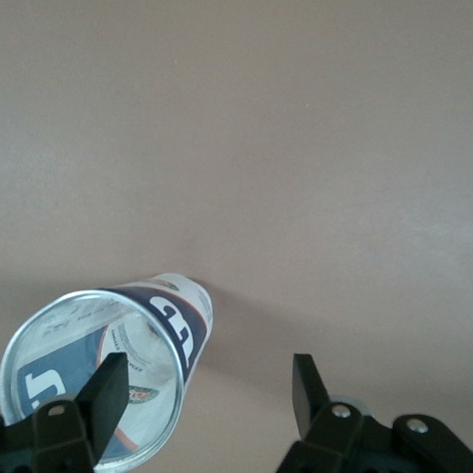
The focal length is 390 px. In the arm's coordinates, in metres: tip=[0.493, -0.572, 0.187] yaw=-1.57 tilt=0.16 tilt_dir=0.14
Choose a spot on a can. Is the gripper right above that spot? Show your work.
Can: pixel (174, 322)
Spot straight below the gripper: (228, 319)
Gap right in the picture ≈ -0.020 m
Gap up in the picture ≈ 0.022 m
Picture right, in the arm's axes = (cos(yaw), sin(yaw)) = (cos(-1.57), sin(-1.57)) = (0.001, -1.000)
Picture up, in the arm's axes = (-sin(yaw), cos(yaw)) = (1.000, 0.001)
Move = gap right × picture right + gap up × picture up = -0.020 × (0.001, -1.000) + 0.022 × (1.000, 0.001) = (0.022, 0.020) m
Goal = tip + move = (0.493, -0.572) + (0.022, 0.020) = (0.515, -0.552) m
Distance to move = √(0.022² + 0.020²) = 0.030 m
Lined up (within 0.02 m)? 0.030 ≥ 0.02, so no
